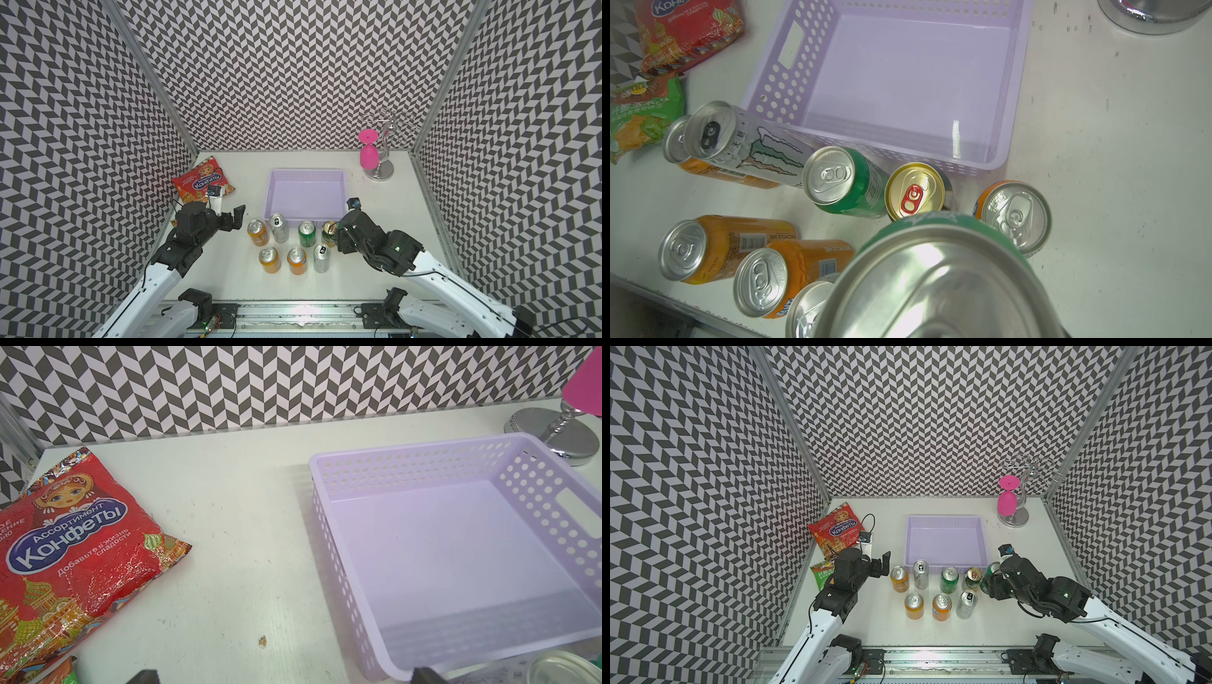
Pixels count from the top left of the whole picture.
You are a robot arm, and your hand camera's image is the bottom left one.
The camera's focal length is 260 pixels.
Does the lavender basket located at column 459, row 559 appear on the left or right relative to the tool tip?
right
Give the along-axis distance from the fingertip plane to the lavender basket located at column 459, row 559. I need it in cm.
23.6
